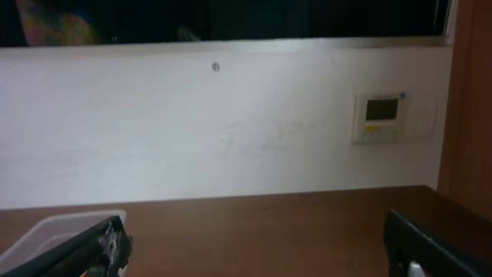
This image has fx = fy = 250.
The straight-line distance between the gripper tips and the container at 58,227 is 17.5 inches.
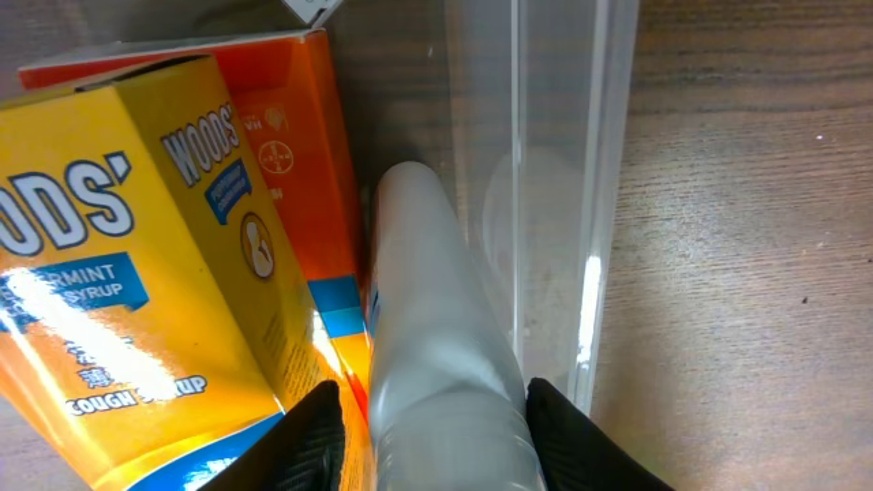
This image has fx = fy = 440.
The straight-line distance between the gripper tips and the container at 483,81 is 4.2 inches.
